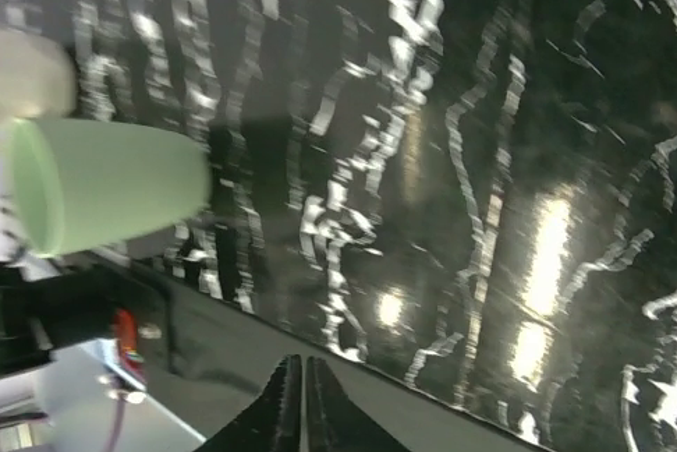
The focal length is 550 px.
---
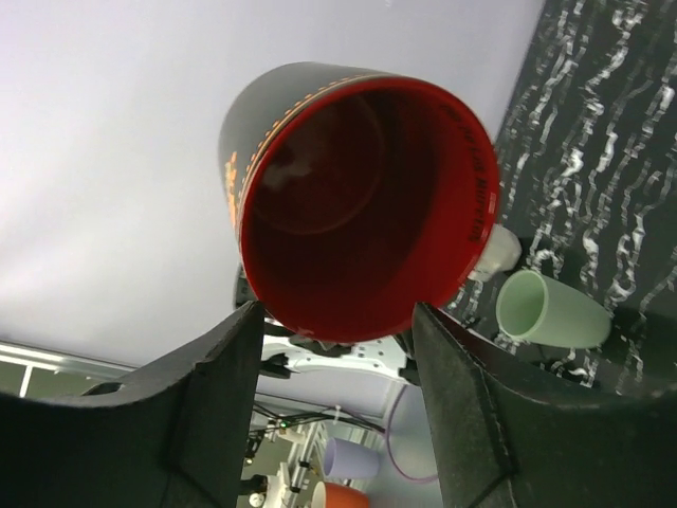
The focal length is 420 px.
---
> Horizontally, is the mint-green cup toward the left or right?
right
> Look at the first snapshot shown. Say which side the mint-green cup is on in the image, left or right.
left
